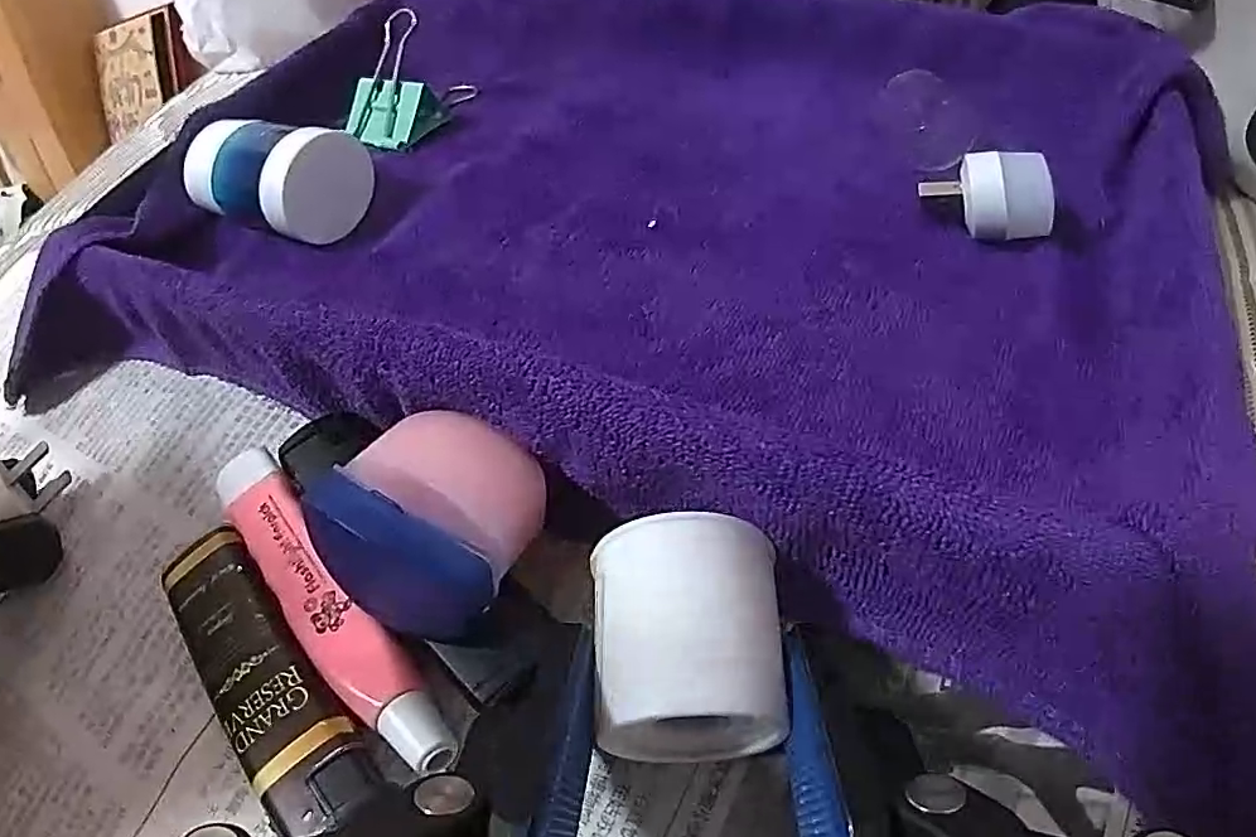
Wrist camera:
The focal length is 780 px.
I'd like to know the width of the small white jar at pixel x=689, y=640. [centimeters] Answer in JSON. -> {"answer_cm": 2.7}
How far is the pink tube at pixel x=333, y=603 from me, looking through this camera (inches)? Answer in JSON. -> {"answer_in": 5.1}
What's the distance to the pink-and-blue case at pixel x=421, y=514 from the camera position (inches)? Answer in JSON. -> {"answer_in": 4.7}
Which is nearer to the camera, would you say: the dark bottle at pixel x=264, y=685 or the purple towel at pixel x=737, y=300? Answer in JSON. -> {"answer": "dark bottle"}
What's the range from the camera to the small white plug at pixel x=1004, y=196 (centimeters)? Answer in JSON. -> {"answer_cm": 17.2}
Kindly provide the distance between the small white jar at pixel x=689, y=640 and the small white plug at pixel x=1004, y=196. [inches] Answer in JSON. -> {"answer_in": 5.4}
